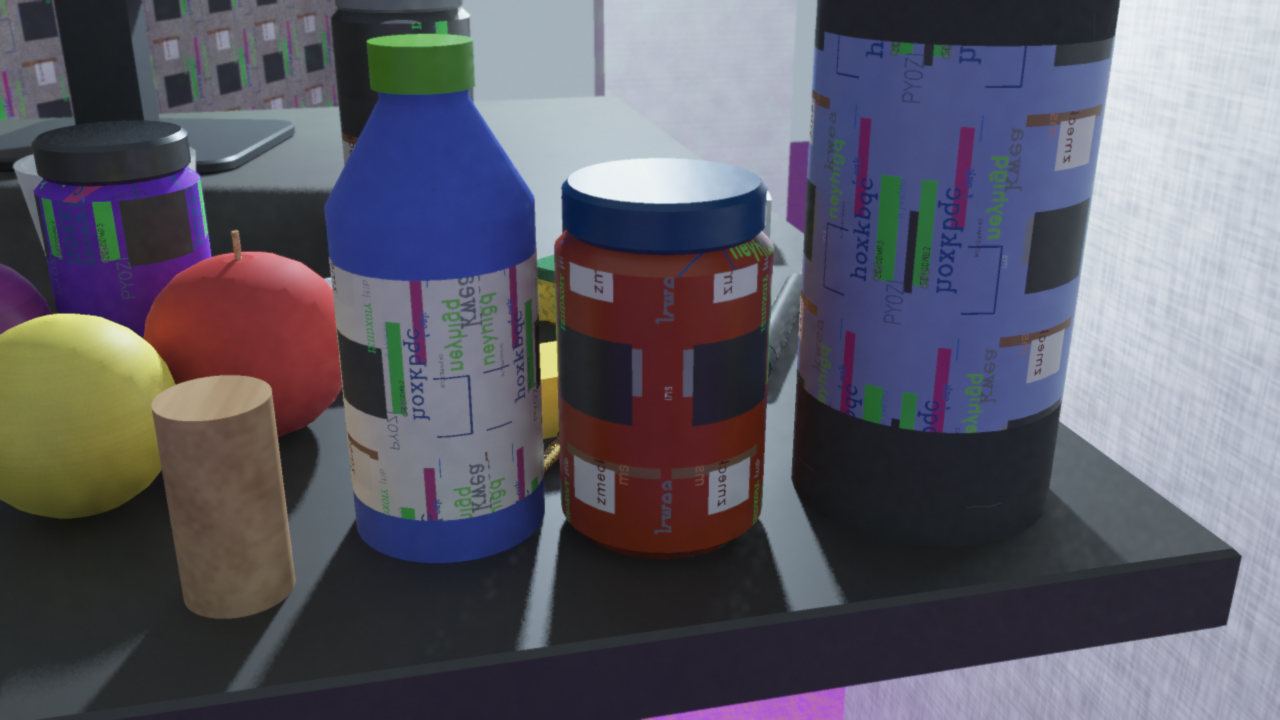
Operator: What's the range from the camera to the jar located at (117, 215)? Answer in mm.
Robot: 442
Operator: Depth reading at the surface at (989, 177)? Answer in mm.
Robot: 331
Operator: Judge whether the surface at (96, 499) lies more than 840 mm away from the camera. Yes or no?
Robot: no
Operator: Work out whether the ball located at (77, 415) or the surface at (135, 211) is the more distant one.
Robot: surface at (135, 211)
Operator: Hey, which is nearer the camera, the cylinder located at (225, 494) or the surface at (834, 511)?
Robot: cylinder located at (225, 494)
Operator: When you look at this picture and think about how far things are from the camera, which would you say is nearer, the surface at (838, 493) or the surface at (1, 36)?
Robot: surface at (838, 493)
Operator: How far is the surface at (275, 391) from where the picture was taken? Answer in mm.
Robot: 415
